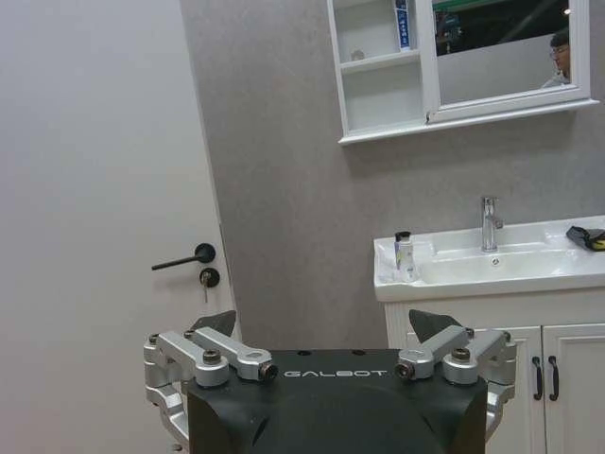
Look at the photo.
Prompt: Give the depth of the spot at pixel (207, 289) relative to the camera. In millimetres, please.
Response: 960

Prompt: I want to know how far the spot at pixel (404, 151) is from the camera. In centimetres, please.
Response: 134.9

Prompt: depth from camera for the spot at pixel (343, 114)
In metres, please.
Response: 1.270

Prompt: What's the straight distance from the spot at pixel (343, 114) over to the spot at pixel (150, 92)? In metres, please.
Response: 0.633

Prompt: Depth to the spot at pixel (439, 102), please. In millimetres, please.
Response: 1196

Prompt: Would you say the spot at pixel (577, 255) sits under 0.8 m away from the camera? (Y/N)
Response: N

